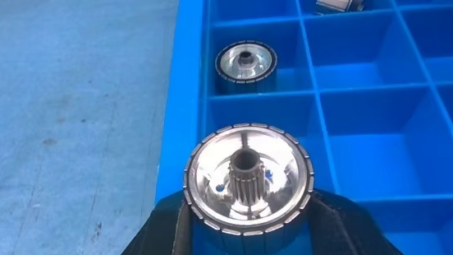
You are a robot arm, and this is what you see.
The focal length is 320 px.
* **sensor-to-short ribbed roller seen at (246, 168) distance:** 3.9 inches
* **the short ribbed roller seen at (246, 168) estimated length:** 0.7 inches
